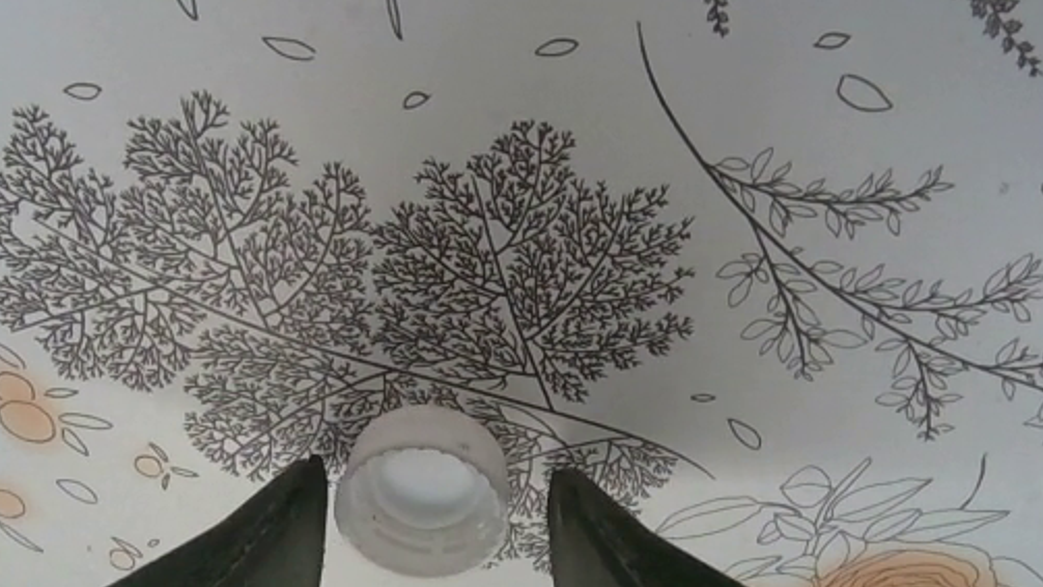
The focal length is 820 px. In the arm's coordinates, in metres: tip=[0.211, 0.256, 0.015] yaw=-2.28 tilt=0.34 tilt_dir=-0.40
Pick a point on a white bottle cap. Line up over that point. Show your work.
White bottle cap: pixel (426, 492)
Spot straight below the gripper: (436, 481)
Gap right in the image ≈ -0.001 m
Gap up in the image ≈ 0.001 m
Image right, in the arm's axes = (cos(yaw), sin(yaw)) = (cos(-2.28), sin(-2.28)) = (-0.651, -0.759)
Image up, in the arm's axes = (-sin(yaw), cos(yaw)) = (0.759, -0.651)
Move = gap right × image right + gap up × image up = -0.001 × (-0.651, -0.759) + 0.001 × (0.759, -0.651) = (0.001, 0.000) m
New position = tip + move = (0.211, 0.256) + (0.001, 0.000) = (0.212, 0.256) m
Distance to move = √(0.001² + 0.000²) = 0.001 m
Lined up already (within 0.02 m)? 0.001 < 0.02, so yes
